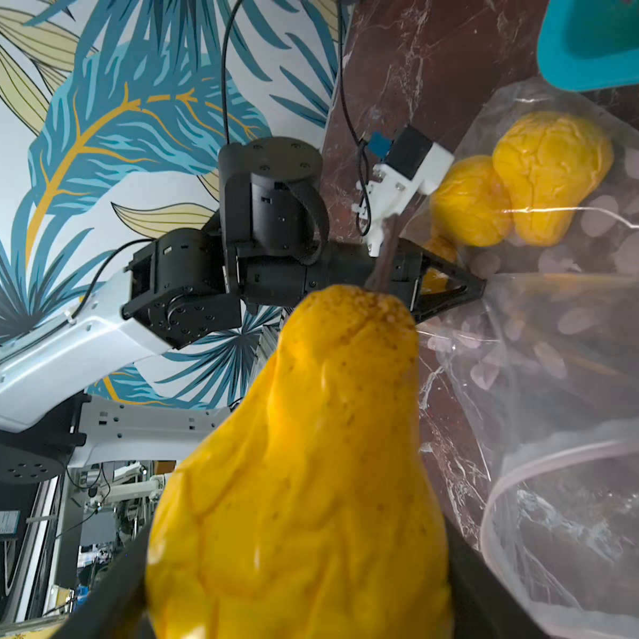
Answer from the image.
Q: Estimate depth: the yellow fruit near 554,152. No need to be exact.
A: Approximately 24 centimetres.
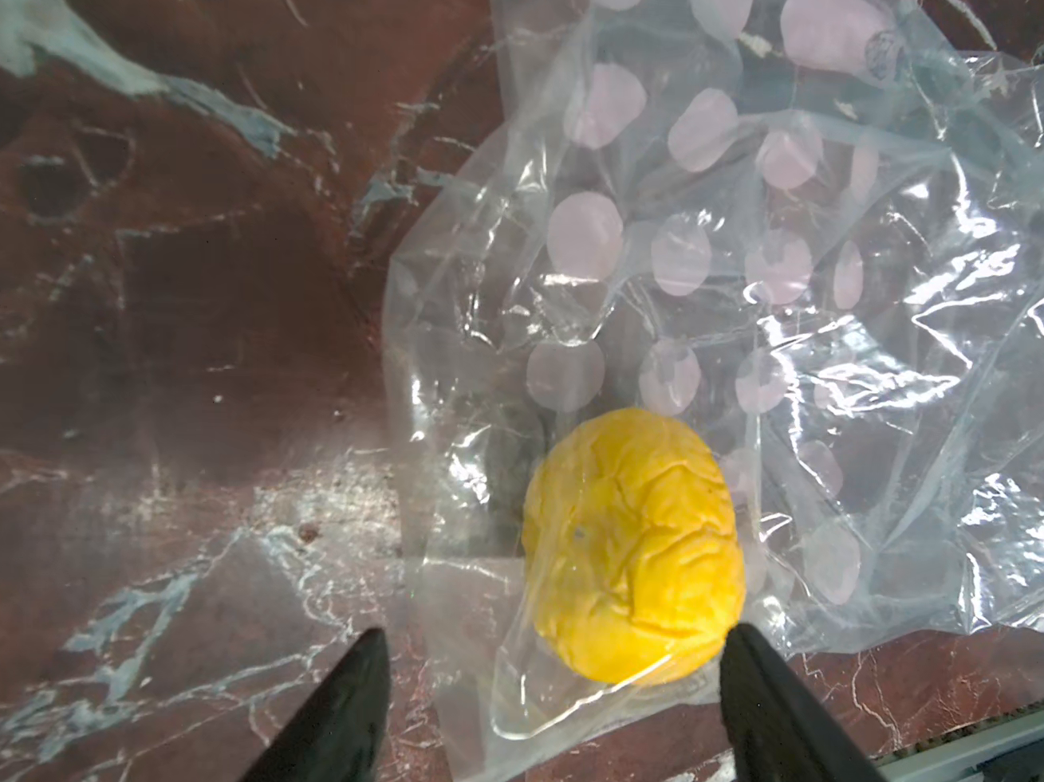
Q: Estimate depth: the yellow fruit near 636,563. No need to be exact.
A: Approximately 13 centimetres.
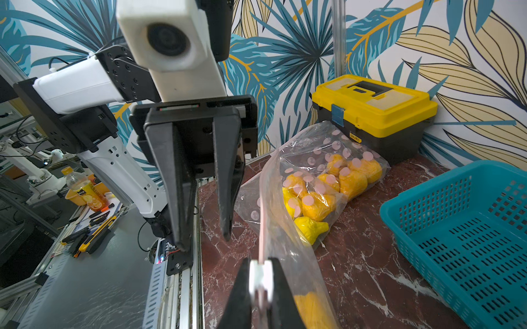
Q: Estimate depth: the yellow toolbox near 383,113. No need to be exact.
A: Approximately 46 centimetres.
